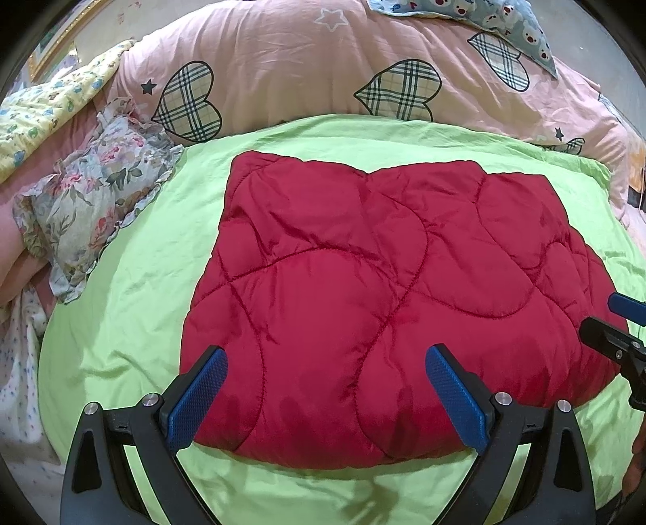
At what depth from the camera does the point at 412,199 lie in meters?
0.244

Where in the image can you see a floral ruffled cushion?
(97, 202)

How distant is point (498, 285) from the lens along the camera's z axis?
6.70 inches

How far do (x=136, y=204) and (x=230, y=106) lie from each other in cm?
30.4

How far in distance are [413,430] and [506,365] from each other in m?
0.080

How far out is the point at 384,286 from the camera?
0.189 meters

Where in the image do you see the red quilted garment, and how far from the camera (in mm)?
(384, 307), 179 mm

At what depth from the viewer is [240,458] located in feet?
0.615

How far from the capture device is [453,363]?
0.289 ft

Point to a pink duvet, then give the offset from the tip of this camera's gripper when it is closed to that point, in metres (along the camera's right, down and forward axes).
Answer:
(291,61), offset (-0.067, -0.452, 0.243)

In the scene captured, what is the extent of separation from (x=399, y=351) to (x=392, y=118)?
0.516m

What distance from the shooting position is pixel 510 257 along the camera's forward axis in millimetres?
184

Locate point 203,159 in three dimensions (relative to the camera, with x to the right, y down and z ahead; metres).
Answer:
(-0.264, -0.240, 0.467)

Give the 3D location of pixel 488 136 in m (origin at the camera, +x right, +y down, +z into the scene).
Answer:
(0.395, -0.322, 0.452)

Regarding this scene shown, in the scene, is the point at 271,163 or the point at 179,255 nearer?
the point at 271,163

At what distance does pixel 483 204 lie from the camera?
8.80 inches

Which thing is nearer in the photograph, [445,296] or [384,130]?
[445,296]

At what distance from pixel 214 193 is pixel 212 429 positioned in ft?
1.331

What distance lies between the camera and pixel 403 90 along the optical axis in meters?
0.423

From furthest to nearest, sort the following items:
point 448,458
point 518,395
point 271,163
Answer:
1. point 271,163
2. point 448,458
3. point 518,395
